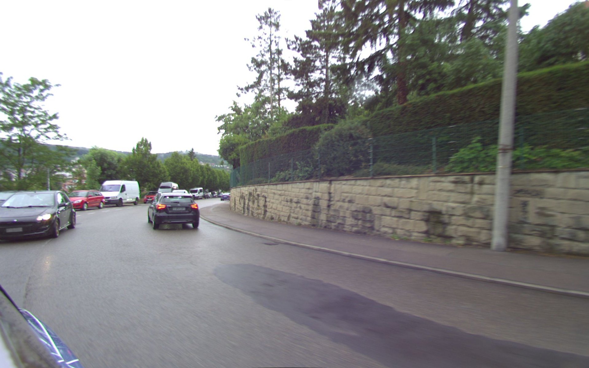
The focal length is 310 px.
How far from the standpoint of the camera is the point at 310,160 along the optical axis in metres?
13.2

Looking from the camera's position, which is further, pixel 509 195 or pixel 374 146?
pixel 374 146

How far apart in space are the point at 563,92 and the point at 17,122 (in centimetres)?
3388

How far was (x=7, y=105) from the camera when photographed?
24574 millimetres

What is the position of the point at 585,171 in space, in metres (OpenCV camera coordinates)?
(6.16, -0.23, 6.39)

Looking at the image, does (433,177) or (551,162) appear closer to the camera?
(551,162)

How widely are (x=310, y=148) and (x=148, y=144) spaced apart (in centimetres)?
3352

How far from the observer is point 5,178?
25.4 m

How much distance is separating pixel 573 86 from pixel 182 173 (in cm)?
5390

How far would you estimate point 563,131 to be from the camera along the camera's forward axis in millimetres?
7049

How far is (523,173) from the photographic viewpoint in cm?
708

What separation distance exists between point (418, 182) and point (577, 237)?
3499mm

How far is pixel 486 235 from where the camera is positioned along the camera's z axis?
750 centimetres

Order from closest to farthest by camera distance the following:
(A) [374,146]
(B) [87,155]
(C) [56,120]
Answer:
(A) [374,146] → (C) [56,120] → (B) [87,155]

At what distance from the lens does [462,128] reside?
857 centimetres

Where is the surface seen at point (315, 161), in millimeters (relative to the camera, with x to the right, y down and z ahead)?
(1081, -879, 12866)

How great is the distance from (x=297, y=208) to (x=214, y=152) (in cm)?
1533

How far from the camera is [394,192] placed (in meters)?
9.29

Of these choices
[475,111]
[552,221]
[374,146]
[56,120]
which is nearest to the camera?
[552,221]

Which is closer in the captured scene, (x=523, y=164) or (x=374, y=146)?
(x=523, y=164)

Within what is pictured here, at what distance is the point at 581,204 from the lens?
6385 millimetres

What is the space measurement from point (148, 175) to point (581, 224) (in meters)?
40.4

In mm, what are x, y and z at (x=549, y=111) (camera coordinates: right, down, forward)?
(6125, -1645, 7220)
